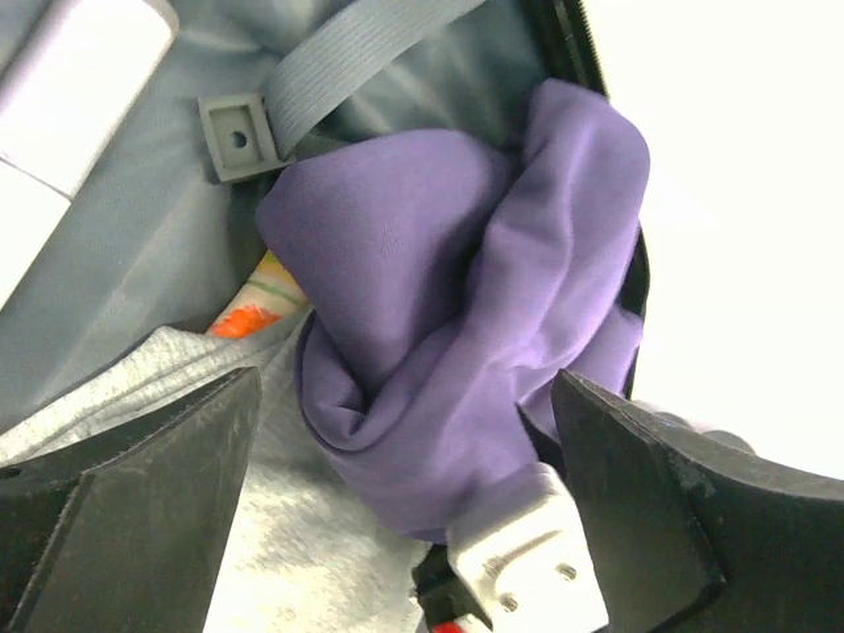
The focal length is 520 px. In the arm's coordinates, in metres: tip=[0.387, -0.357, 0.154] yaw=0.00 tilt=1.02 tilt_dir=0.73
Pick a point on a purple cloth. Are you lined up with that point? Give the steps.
Purple cloth: at (458, 267)
Going straight down, the gripper lands at: (216, 321)
Error right in the picture: about 0.054 m
Error up in the picture: about 0.025 m
Picture right, in the arm's axes = (cos(yaw), sin(yaw)) = (cos(0.00), sin(0.00)) = (1.000, 0.000)
Picture up, in the arm's axes = (-sin(yaw), cos(yaw)) = (0.000, 1.000)
Move = error right * picture right + error up * picture up = 0.054 * (1.000, 0.000) + 0.025 * (0.000, 1.000) = (0.054, 0.025) m
Target = tip + move = (0.387, -0.357) + (0.054, 0.025) = (0.441, -0.332) m
Distance to move = sqrt(0.054^2 + 0.025^2) = 0.060 m
Lined up (within 0.02 m)? 0.060 >= 0.02, so no
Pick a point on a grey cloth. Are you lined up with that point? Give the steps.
Grey cloth: at (311, 563)
Going straight down, the gripper lands at: (216, 321)
Error right in the picture: about 0.004 m
Error up in the picture: about -0.095 m
Picture right, in the arm's axes = (cos(yaw), sin(yaw)) = (cos(0.00), sin(0.00)) = (1.000, 0.000)
Picture up, in the arm's axes = (-sin(yaw), cos(yaw)) = (0.000, 1.000)
Move = error right * picture right + error up * picture up = 0.004 * (1.000, 0.000) + (-0.095) * (0.000, 1.000) = (0.004, -0.095) m
Target = tip + move = (0.387, -0.357) + (0.004, -0.095) = (0.391, -0.452) m
Distance to move = sqrt(0.004^2 + (-0.095)^2) = 0.095 m
Lined up (within 0.02 m)? 0.095 >= 0.02, so no
